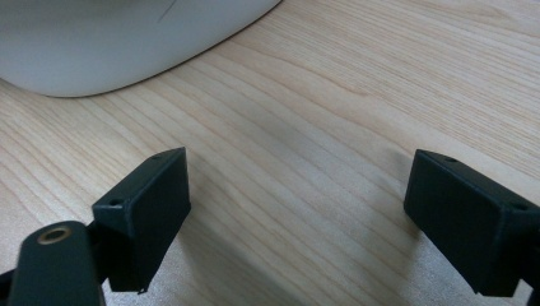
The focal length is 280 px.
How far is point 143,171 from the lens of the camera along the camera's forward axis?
7.2 cm

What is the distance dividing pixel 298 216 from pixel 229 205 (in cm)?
2.5

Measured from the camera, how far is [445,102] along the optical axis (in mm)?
122

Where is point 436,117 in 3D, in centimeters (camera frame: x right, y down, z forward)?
(7.2, -1.5, 11.9)

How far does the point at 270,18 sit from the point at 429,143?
0.332ft

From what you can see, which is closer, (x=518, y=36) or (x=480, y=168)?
(x=480, y=168)

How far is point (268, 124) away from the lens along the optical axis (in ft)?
0.385

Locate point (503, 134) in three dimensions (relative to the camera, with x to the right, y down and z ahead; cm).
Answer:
(9.8, -0.8, 11.5)

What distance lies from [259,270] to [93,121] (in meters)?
0.093

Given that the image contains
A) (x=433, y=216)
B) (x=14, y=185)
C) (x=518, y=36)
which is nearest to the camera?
(x=433, y=216)

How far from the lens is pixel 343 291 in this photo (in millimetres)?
88

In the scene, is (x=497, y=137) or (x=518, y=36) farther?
(x=518, y=36)

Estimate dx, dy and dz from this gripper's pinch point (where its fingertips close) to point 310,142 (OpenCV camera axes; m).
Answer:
(0.008, -0.011, 0.001)

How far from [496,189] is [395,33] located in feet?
0.353

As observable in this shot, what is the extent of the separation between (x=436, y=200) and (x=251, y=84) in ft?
0.285

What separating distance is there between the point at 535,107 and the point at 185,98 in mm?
155

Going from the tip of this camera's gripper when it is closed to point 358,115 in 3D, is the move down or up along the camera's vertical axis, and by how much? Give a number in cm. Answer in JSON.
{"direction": "up", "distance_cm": 2.3}

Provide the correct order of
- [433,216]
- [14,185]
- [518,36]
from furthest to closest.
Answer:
1. [518,36]
2. [14,185]
3. [433,216]

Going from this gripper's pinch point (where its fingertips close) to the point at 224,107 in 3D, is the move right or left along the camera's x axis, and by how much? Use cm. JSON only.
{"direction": "left", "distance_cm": 2.8}

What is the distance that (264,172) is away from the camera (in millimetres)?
107

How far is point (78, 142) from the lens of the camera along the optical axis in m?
0.113

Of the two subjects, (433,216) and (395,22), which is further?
(395,22)

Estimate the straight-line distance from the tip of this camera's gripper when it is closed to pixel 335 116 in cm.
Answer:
3.0

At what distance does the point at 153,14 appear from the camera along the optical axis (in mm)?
103

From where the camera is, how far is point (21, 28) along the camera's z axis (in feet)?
0.287

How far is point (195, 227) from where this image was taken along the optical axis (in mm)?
97

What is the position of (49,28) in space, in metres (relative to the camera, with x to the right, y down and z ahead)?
(-0.072, -0.040, 0.090)
